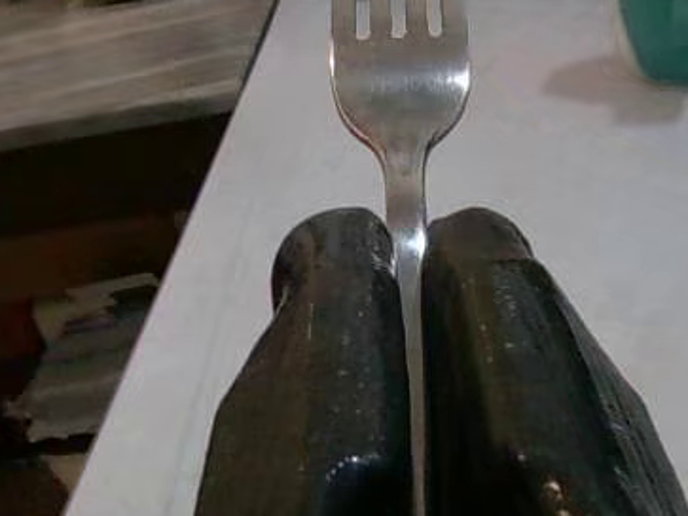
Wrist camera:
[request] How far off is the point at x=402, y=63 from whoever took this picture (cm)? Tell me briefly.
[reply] 12.0 cm.
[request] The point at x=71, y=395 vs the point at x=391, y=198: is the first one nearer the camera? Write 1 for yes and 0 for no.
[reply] 0
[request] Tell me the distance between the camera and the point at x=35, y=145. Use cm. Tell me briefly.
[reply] Maybe 52.9 cm.
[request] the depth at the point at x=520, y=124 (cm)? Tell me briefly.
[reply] 36.5 cm or so.
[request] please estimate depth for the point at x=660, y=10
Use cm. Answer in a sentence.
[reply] That's 33.7 cm.
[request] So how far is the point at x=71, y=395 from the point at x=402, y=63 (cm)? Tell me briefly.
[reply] Looks like 97.3 cm.
